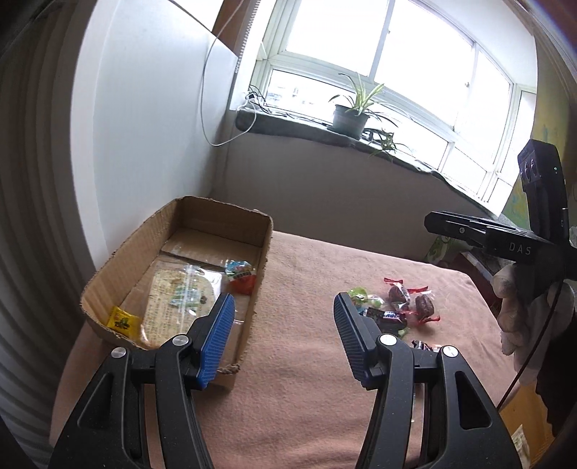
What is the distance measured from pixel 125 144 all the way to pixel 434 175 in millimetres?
1061

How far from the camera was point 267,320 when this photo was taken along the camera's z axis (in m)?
0.27

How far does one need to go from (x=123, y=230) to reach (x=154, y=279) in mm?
120

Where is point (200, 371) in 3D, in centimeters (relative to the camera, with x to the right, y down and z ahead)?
(-3.0, 4.7, 6.6)

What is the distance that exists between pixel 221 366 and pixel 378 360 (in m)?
0.18

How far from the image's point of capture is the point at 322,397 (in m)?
0.19

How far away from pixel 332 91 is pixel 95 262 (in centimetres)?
160.5

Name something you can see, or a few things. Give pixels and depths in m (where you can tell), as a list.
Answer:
- pink cloth (307, 361): 0.227 m
- yellow sachet (124, 319): 0.185 m
- cardboard box (265, 249)
- potted plant (348, 115): 0.733 m

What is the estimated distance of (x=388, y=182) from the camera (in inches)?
32.05

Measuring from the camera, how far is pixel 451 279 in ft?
1.53

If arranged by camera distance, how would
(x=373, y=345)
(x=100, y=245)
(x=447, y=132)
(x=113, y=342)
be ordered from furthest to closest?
(x=447, y=132) → (x=100, y=245) → (x=113, y=342) → (x=373, y=345)

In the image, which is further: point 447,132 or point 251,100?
point 447,132

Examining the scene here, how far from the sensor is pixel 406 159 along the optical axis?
0.83 m

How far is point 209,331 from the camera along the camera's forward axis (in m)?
0.08

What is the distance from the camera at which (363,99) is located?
0.71 m

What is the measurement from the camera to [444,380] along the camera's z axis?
0.05m

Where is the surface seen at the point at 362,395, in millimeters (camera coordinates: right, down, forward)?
(91, 180, 198)

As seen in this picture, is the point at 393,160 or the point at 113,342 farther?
the point at 393,160
